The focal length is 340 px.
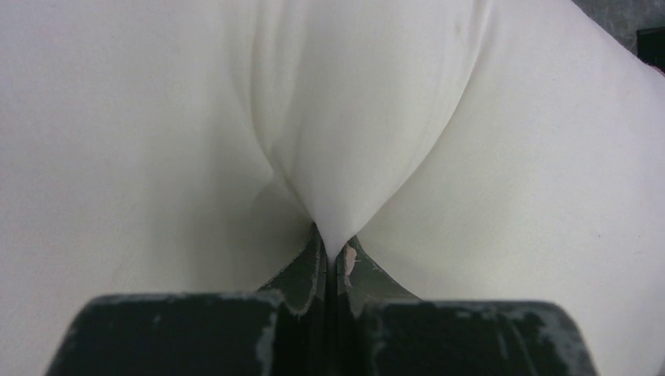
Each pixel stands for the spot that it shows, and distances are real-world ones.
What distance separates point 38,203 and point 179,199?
4.4 cm

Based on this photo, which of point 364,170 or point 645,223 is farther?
point 645,223

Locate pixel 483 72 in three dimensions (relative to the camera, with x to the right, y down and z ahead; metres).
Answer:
(0.065, -0.052, 0.149)

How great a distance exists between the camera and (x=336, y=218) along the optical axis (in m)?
0.137

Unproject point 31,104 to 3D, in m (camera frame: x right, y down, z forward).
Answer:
(-0.101, -0.028, 0.110)

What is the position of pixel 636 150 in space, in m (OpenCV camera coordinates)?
(0.145, -0.019, 0.163)

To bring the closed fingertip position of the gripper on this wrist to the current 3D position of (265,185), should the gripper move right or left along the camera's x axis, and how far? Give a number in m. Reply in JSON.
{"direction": "left", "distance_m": 0.027}

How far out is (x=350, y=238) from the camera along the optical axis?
12.3 cm

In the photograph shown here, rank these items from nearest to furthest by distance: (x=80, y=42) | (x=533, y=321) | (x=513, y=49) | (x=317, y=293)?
(x=533, y=321), (x=317, y=293), (x=80, y=42), (x=513, y=49)

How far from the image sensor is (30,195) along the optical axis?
11.2 centimetres

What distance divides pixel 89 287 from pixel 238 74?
9.3 centimetres

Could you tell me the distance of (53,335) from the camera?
0.380 ft

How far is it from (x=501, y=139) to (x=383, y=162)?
2.24 inches

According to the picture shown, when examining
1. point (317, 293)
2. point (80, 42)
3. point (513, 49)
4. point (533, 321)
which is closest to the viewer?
point (533, 321)

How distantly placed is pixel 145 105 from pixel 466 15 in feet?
0.432

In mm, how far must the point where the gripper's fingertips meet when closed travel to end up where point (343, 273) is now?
59

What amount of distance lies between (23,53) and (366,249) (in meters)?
0.140

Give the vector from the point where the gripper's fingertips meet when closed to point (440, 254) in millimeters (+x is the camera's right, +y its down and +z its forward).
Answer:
(48, 10, 1)

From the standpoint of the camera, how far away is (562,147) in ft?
0.514

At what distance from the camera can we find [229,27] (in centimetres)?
12.3

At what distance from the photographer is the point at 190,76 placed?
121 mm

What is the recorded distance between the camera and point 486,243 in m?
0.152

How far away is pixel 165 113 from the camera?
4.76 inches

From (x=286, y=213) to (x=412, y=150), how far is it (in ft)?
0.193

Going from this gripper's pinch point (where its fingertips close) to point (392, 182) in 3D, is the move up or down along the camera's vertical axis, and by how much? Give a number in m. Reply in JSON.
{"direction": "up", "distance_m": 0.021}

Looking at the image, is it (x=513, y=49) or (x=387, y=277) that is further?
(x=513, y=49)
